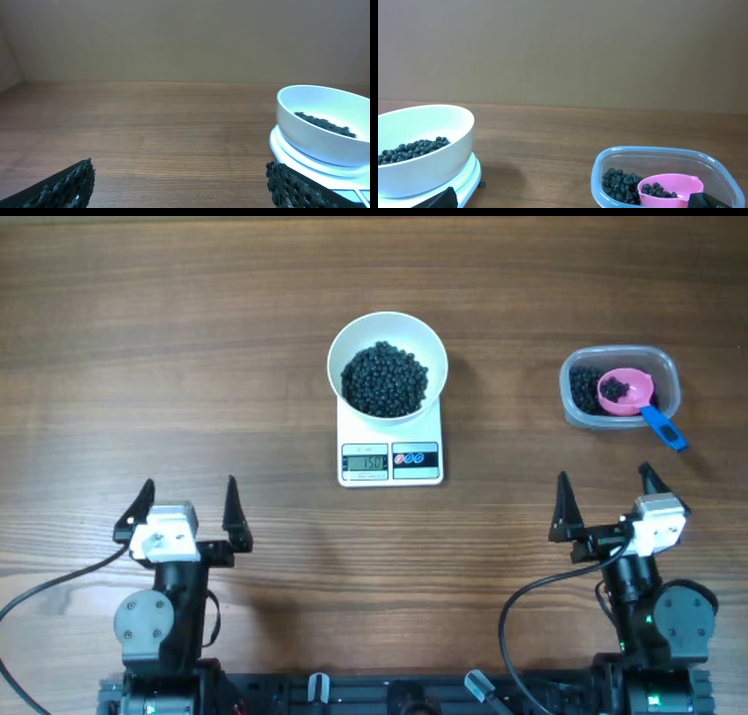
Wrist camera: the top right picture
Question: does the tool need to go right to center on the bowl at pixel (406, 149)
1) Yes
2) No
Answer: 2) No

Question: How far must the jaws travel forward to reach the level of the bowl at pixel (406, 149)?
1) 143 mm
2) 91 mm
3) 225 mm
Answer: 3) 225 mm

